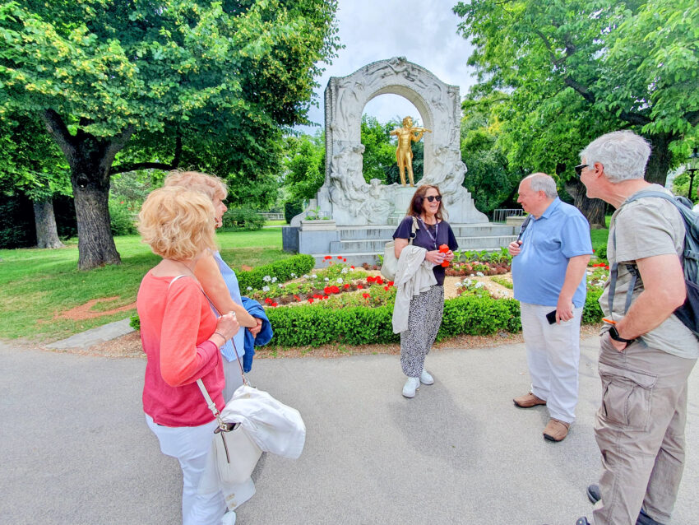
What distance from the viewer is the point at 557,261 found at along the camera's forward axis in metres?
2.48

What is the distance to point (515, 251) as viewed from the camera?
2768 mm

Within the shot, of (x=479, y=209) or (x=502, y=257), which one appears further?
(x=479, y=209)

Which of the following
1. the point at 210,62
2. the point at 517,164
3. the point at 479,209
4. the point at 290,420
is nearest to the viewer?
the point at 290,420

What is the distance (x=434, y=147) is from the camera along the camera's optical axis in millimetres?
12688

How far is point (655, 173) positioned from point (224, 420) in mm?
13857

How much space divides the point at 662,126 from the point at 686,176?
22.8 metres

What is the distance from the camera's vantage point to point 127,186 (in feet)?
106

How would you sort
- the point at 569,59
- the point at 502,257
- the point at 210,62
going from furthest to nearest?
the point at 569,59 > the point at 502,257 > the point at 210,62

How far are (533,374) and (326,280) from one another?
408 centimetres

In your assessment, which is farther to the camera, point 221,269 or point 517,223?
point 517,223

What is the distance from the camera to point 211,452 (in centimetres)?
152

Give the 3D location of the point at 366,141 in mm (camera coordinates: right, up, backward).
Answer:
(1360, 9721, -26359)

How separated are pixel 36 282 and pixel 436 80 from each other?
1402cm

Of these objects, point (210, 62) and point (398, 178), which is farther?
point (398, 178)

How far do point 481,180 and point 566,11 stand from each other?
14814mm

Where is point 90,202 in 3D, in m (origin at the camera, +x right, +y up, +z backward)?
(-7.35, 1.70, -9.29)

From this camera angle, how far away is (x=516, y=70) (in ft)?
43.7

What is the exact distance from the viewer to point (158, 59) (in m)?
6.76

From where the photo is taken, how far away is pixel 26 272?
9.66 metres

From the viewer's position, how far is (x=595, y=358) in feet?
12.3

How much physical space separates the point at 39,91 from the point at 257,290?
5.10m

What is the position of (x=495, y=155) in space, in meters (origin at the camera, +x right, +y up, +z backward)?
(10.12, 7.39, -22.66)
